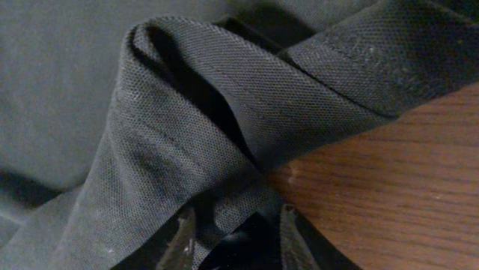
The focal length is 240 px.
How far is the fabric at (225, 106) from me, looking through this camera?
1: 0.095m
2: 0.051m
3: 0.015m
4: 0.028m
1
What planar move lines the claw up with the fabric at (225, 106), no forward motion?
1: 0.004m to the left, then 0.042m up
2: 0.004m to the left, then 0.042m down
1
